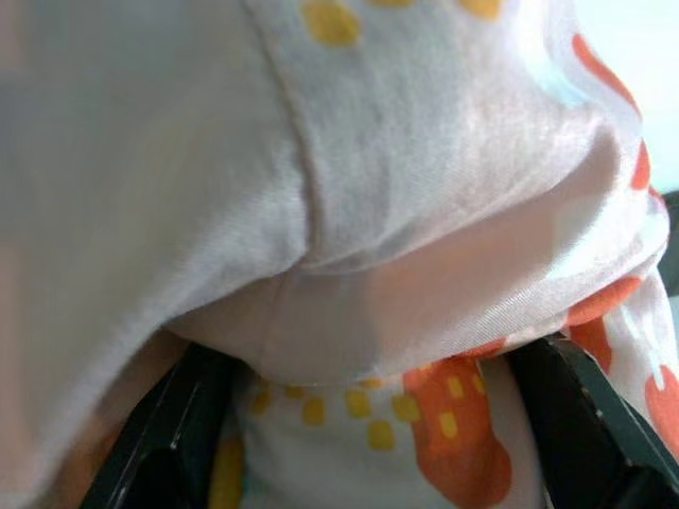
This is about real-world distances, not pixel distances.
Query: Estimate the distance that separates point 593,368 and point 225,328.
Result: It comes to 6.8 cm.
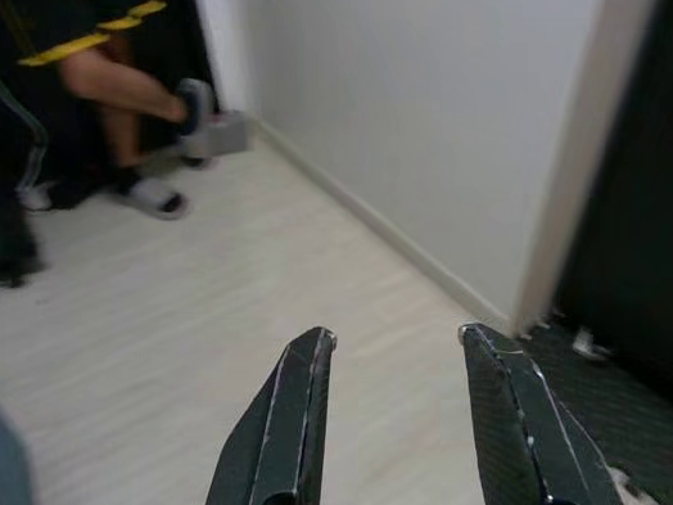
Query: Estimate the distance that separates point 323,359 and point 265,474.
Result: It comes to 2.7 cm.
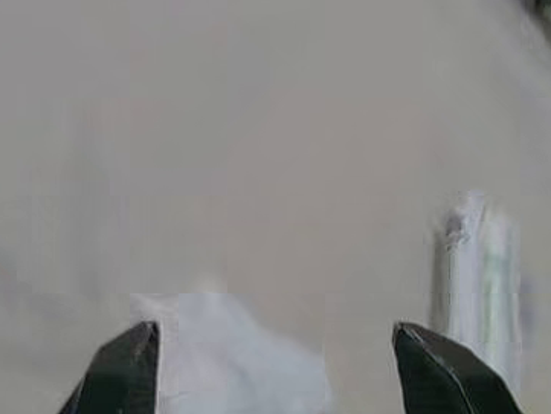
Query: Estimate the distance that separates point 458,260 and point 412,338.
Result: It comes to 17.3 cm.
